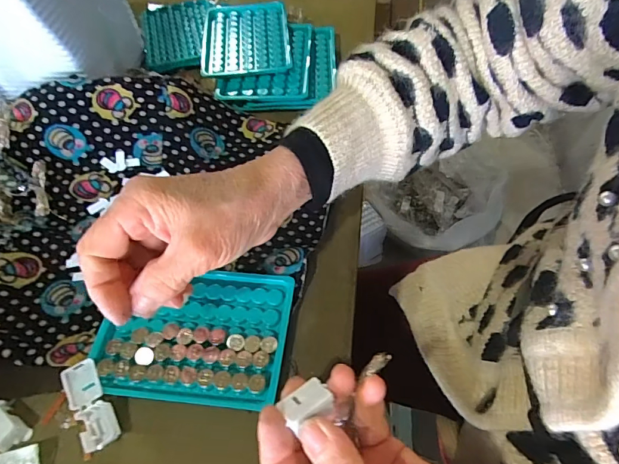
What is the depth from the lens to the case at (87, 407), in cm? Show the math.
Opposite edges: (76, 363), (104, 448)
Physical span across the line of sight: about 5.8 cm
Span in pixels = sqrt((104 - 76)^2 + (448 - 363)^2) = 89 px
Focal length: about 410 px
Distance = focal length * physical span / span in pixels = 410 * 5.8 / 89 = 26.7 cm
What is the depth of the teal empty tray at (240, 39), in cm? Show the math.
Opposite edges: (201, 45), (290, 45)
Physical span across the line of sight: about 10.2 cm
Span in pixels = 290 - 201 = 89 px
Distance = focal length * physical span / span in pixels = 410 * 10.2 / 89 = 47.0 cm
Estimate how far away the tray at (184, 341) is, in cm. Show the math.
Opposite edges: (93, 341), (286, 340)
Physical span across the line of sight: about 13.8 cm
Span in pixels = sqrt((286 - 93)^2 + (341 - 340)^2) = 193 px
Distance = focal length * physical span / span in pixels = 410 * 13.8 / 193 = 29.3 cm
